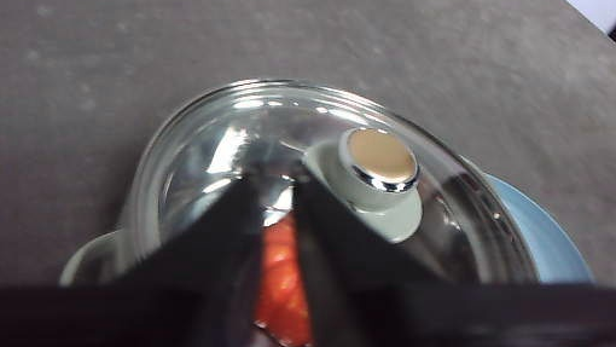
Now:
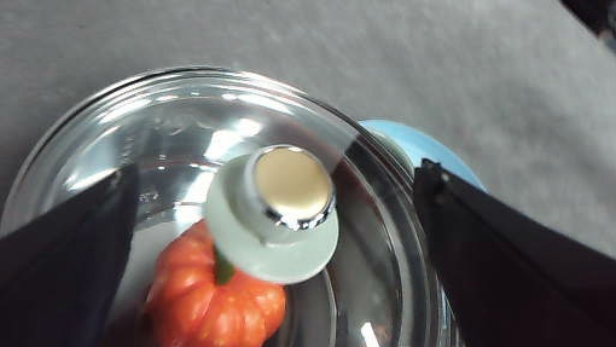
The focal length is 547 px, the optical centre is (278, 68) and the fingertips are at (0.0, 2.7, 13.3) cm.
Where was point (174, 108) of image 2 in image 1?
[274, 117]
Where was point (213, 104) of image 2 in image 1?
[307, 120]
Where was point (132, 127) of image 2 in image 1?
[240, 127]
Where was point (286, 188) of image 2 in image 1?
[374, 158]
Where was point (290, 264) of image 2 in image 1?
[377, 227]
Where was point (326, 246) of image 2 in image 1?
[410, 217]
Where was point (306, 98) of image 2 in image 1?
[391, 115]
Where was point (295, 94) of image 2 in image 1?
[381, 112]
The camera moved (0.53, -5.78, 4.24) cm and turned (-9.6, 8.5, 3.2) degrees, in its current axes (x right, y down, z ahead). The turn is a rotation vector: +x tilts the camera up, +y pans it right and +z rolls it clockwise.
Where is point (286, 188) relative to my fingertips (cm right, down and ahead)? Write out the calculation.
Match in image 1: (374, 158)
Lens distortion: small
Corrected for the turn = (374, 158) rotated by (9.6, -8.5, -3.2) degrees = (293, 62)
Shift in y = 62 - 188 = -126 px
Pixels from centre = 62 - 68 = -6 px
Depth = (focal length * move down - pixels from centre * move ahead) / shift = (547 * (-5.78) - (-6) * 4.24) / (-126) = (-3161.66 - (-25.44)) / (-126) = -3136.22 / (-126) = 24.9 cm
Right of the camera = (x - centre x) * depth / focal length = (286 - 278) * 24.9 / 547 = 0.4 cm
Down from the camera = (y - centre y) * depth / focal length = (188 - 68) * 24.9 / 547 = 5.5 cm
From the fingertips = (right, down, depth) - fingertips = (0.4, 5.5, 24.9) - (0.0, 2.7, 13.3) = (0.4, 2.8, 11.6) cm
Would closing now pinch that exact spot? no
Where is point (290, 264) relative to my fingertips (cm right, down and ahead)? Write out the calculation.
Match in image 1: (377, 227)
Lens distortion: small
Corrected for the turn = (377, 227) rotated by (9.6, -8.5, -3.2) degrees = (299, 126)
Shift in y = 126 - 264 = -138 px
Pixels from centre = 126 - 68 = 58 px
Depth = (focal length * move down - pixels from centre * move ahead) / shift = (547 * (-5.78) - 58 * 4.24) / (-138) = (-3161.66 - 245.92) / (-138) = -3407.58 / (-138) = 24.7 cm
Right of the camera = (x - centre x) * depth / focal length = (290 - 278) * 24.7 / 547 = 0.5 cm
Down from the camera = (y - centre y) * depth / focal length = (264 - 68) * 24.7 / 547 = 8.9 cm
From the fingertips = (right, down, depth) - fingertips = (0.5, 8.9, 24.7) - (0.0, 2.7, 13.3) = (0.5, 6.2, 11.4) cm
Would closing now pinch that exact spot? no
